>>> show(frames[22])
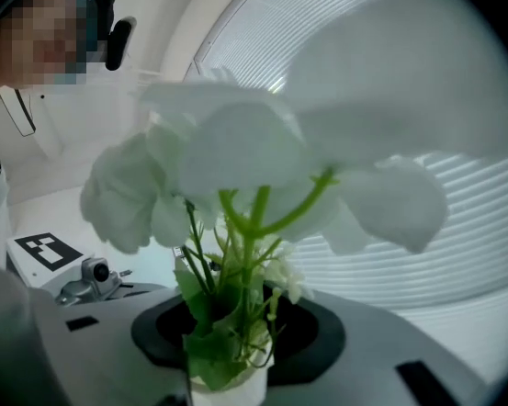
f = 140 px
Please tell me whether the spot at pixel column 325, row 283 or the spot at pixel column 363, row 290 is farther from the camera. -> the spot at pixel column 325, row 283
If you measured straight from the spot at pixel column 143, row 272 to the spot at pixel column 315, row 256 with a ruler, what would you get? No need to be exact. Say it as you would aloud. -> two hundred fifty-seven centimetres
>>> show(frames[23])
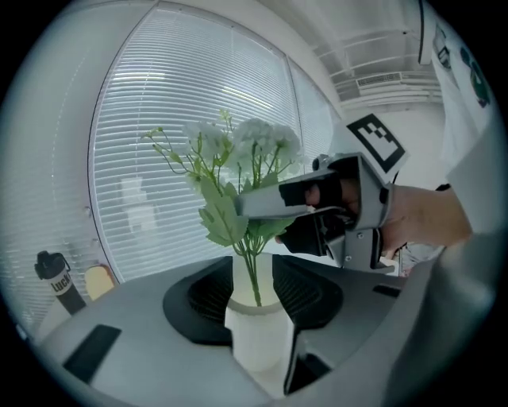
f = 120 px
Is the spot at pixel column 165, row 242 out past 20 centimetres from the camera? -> yes
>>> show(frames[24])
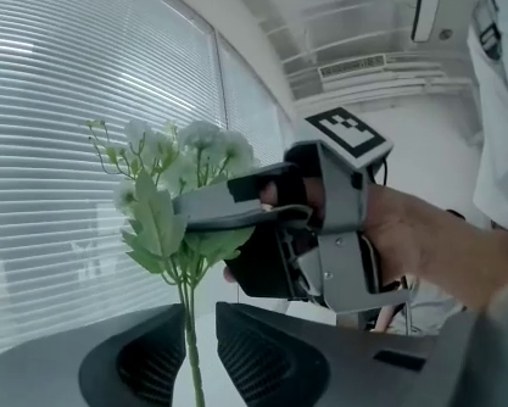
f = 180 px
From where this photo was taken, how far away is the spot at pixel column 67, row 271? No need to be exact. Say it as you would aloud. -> twenty-five centimetres
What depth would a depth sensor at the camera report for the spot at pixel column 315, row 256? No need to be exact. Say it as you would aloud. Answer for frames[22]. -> forty-one centimetres
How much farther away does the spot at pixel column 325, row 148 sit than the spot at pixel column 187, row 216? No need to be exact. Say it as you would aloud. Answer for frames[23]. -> seventy-three centimetres
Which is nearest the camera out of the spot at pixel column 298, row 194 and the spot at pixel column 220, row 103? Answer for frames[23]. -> the spot at pixel column 298, row 194
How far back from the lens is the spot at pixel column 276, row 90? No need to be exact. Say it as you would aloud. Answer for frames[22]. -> forty centimetres
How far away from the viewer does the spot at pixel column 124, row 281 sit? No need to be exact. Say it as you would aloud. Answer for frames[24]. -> thirty-seven centimetres
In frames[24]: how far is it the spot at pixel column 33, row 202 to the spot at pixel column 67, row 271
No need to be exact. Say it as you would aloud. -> seventeen centimetres
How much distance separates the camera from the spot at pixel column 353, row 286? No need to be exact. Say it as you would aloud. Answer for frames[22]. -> thirty-two centimetres
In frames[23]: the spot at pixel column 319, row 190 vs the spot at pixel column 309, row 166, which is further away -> the spot at pixel column 309, row 166
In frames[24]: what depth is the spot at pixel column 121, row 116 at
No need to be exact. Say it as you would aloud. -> forty centimetres
